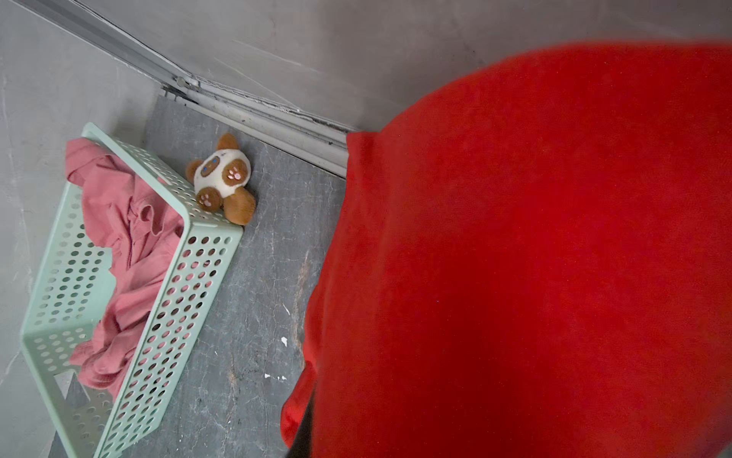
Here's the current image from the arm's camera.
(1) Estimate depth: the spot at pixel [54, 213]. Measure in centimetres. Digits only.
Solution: 38.2
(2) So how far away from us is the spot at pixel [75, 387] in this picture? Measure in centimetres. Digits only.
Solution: 37.5
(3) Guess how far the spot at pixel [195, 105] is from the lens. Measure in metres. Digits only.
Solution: 0.388
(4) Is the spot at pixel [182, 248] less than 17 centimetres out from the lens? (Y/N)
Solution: N
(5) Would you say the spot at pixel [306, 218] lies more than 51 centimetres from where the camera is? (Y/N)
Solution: N
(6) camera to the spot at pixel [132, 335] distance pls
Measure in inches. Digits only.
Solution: 10.5
